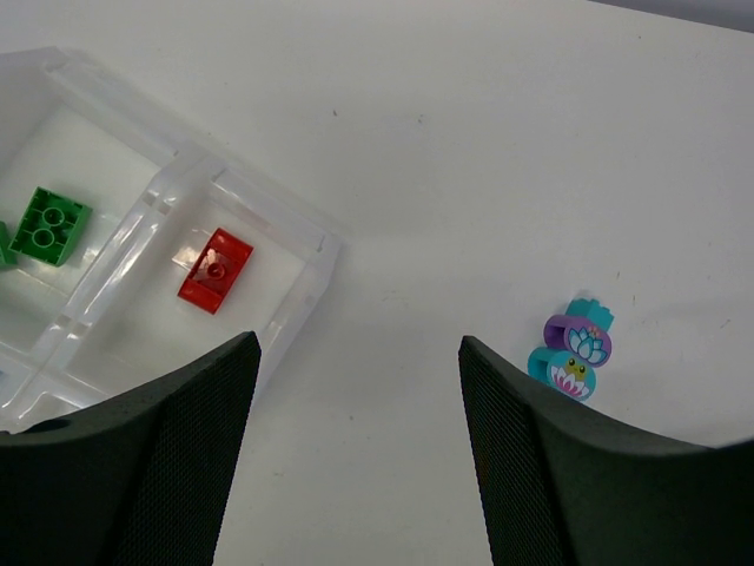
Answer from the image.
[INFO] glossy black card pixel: not in the image
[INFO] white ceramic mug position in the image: not in the image
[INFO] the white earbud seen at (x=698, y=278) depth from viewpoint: white earbud not found
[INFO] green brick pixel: (x=51, y=223)
